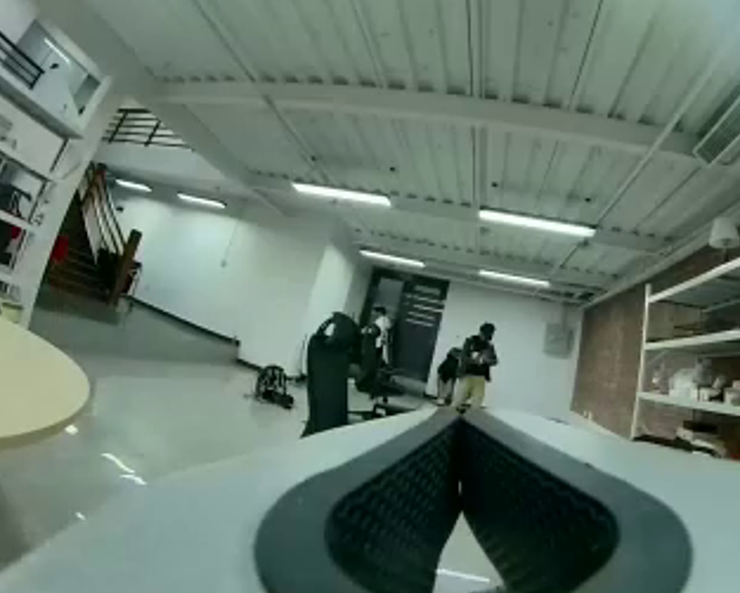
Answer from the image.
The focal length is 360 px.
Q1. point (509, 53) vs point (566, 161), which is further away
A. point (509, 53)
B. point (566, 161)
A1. B. point (566, 161)

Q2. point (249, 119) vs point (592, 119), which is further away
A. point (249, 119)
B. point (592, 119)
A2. A. point (249, 119)

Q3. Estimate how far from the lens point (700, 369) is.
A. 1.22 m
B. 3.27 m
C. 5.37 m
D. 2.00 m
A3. D. 2.00 m

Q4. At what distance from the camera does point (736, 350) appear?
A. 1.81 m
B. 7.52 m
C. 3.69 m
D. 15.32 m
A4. A. 1.81 m

